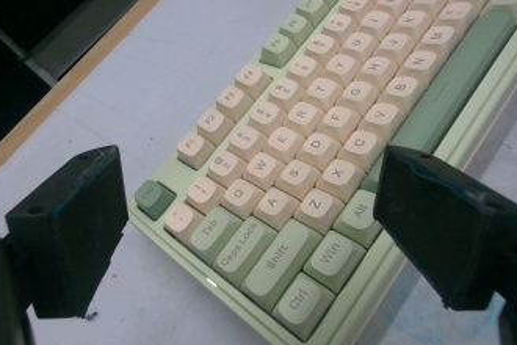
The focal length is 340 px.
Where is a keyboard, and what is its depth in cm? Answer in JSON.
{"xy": [375, 74], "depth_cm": 18.0}
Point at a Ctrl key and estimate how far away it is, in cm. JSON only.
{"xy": [303, 305], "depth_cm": 13.7}
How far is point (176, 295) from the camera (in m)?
0.196
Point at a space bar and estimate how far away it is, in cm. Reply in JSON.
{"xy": [442, 102], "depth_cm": 15.8}
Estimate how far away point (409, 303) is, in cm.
14.7
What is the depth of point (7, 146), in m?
0.415
